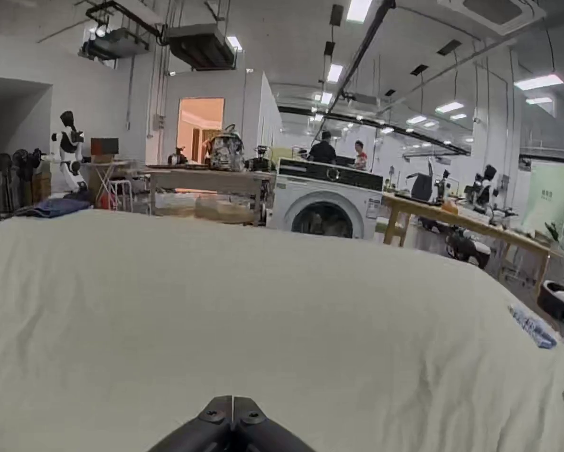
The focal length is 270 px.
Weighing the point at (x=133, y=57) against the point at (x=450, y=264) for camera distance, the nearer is the point at (x=450, y=264).
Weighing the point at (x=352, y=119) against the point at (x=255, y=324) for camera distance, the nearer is the point at (x=255, y=324).
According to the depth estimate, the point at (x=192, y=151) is 6.42 metres from the camera.
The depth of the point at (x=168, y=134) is 6.08 metres.
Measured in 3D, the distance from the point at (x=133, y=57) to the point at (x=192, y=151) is 2.86 metres.
